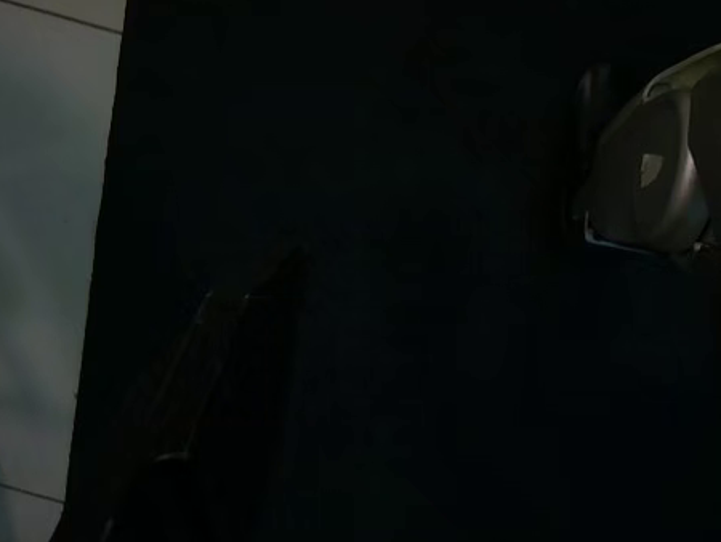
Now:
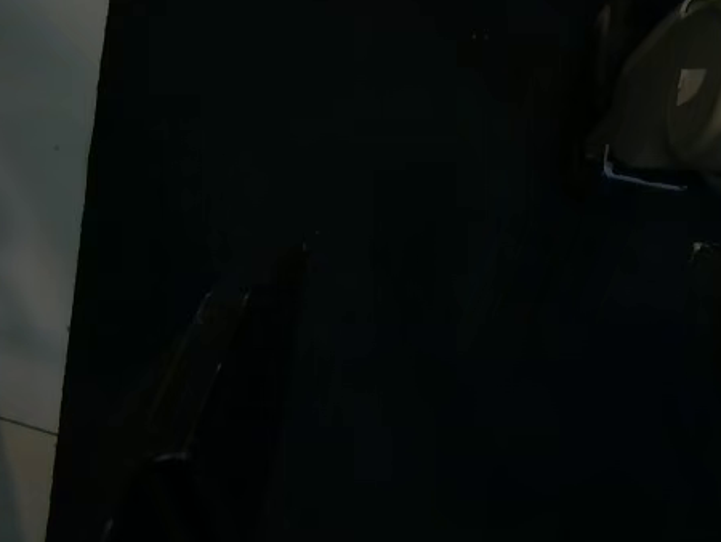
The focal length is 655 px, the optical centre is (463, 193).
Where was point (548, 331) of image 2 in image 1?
[544, 387]
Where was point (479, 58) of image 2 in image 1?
[468, 125]
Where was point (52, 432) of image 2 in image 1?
[58, 500]
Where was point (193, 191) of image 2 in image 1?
[195, 259]
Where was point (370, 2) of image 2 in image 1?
[363, 75]
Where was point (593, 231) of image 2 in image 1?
[584, 288]
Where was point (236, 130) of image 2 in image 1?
[236, 200]
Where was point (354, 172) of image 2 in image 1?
[351, 237]
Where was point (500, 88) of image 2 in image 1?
[489, 153]
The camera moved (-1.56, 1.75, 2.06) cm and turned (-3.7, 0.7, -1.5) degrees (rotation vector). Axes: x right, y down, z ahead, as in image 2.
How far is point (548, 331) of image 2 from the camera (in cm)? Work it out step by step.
In image 1: (544, 387)
Lens distortion: small
With the camera's turn undone = (544, 387) rotated by (3.7, -0.7, 1.5) degrees = (530, 343)
Disparity in x = 530 − 548 = -18 px
Pixels from centre = 530 − 463 = 67 px
Depth = (focal length × move right − pixels from centre × move ahead) ÷ disparity = (655 × (-1.56) − 67 × 2.06) ÷ (-18) = (-1021.8 − 138.02) ÷ (-18) = -1159.82 ÷ (-18) = 64.4 cm
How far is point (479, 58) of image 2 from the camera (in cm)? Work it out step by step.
In image 1: (468, 125)
Lens distortion: small
With the camera's turn undone = (468, 125) rotated by (3.7, -0.7, 1.5) degrees = (462, 82)
Disparity in y = 82 − 58 = 24 px
Pixels from centre = 82 − 193 = -111 px
Depth = (focal length × move down − pixels from centre × move ahead) ÷ disparity = (655 × 1.75 − (-111) × 2.06) ÷ 24 = (1146.25 − (-228.66)) ÷ 24 = 1374.91 ÷ 24 = 57.3 cm
